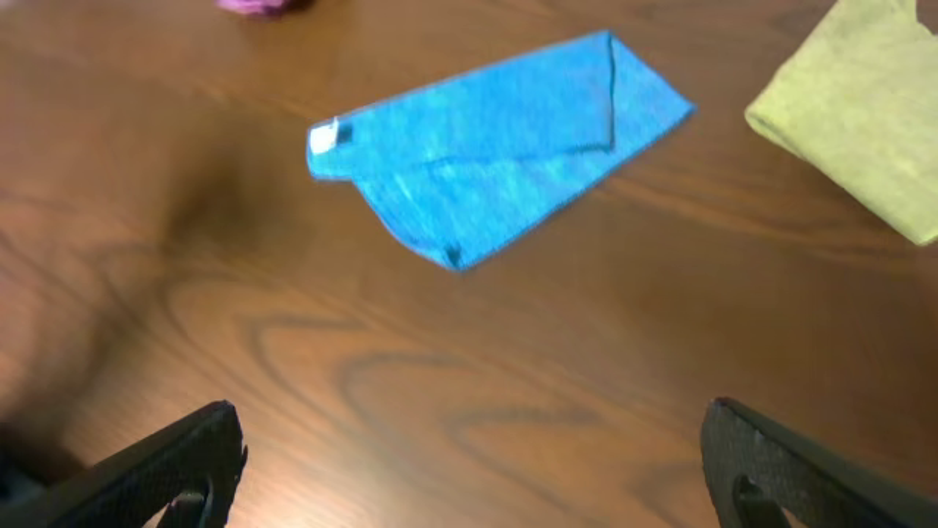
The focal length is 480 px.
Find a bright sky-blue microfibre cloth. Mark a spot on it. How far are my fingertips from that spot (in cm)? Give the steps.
Where the fingertips would meet: at (463, 436), depth: about 9.5 cm
Bright sky-blue microfibre cloth: at (466, 156), depth: about 44.9 cm
Forward = object depth - fingertip depth = 44.9 - 9.5 = 35.4 cm
Right of the fingertips: about 0.2 cm
Down from the fingertips: about -13.4 cm
Straight-line distance = sqrt(forward^2 + right^2 + down^2) = sqrt(35.4^2 + 0.2^2 + (-13.4)^2) = 37.9 cm
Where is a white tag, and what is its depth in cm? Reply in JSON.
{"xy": [324, 134], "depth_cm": 47.0}
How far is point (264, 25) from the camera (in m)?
0.594
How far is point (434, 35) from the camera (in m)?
0.539
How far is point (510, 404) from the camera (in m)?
0.352
